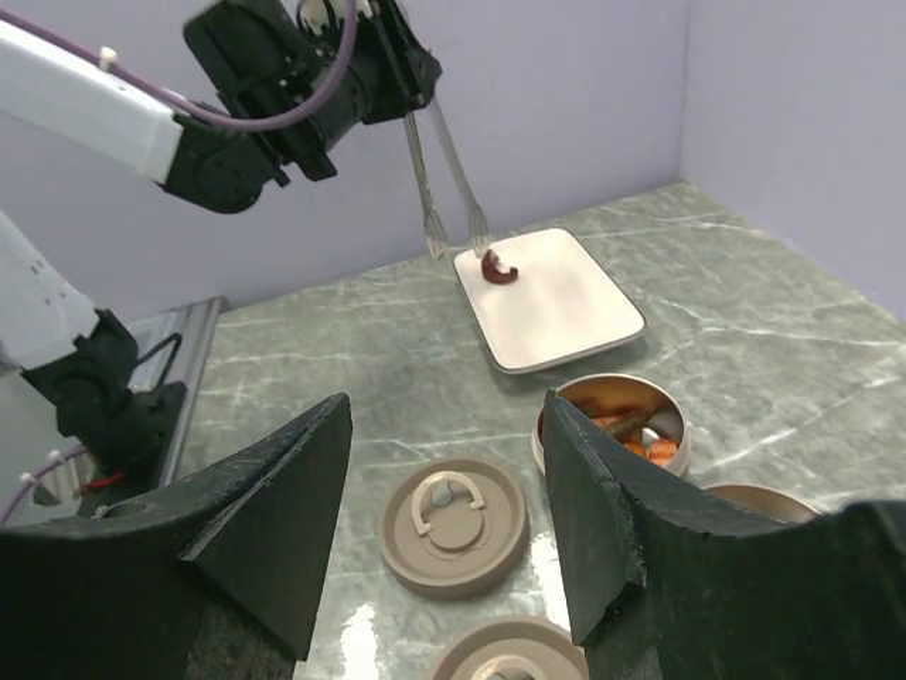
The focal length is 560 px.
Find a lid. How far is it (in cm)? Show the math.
Position in the image: (455, 524)
Edges: (380, 528), (528, 528)
Size in the image = 528 - 380 = 148 px
Actual size ~ 11.4 cm
Depth = focal length * actual size / size in the image = 560 * 11.4 / 148 = 43.1 cm
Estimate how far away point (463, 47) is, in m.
0.691
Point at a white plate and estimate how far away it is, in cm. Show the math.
Position in the image: (564, 312)
Edges: (477, 319), (608, 276)
Size in the image = sqrt((608 - 477)**2 + (319 - 276)**2) = 138 px
Actual size ~ 15.2 cm
Depth = focal length * actual size / size in the image = 560 * 15.2 / 138 = 61.7 cm
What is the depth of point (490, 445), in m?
0.493
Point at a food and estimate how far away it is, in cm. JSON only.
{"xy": [491, 269], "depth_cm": 68.4}
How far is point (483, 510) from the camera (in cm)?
42.6
